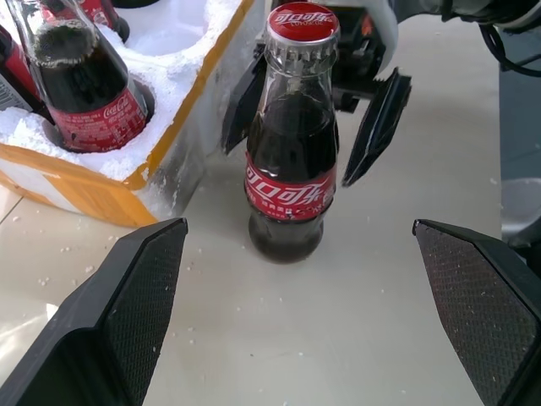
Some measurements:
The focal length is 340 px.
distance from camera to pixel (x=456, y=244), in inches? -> about 3.2 inches
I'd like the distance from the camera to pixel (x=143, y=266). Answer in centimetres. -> about 7.1 centimetres
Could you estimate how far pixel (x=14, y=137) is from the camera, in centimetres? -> about 18.9 centimetres
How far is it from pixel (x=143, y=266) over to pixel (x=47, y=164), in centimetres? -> about 16.1 centimetres
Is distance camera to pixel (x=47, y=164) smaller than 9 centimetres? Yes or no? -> no
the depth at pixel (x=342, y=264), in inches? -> about 10.2 inches
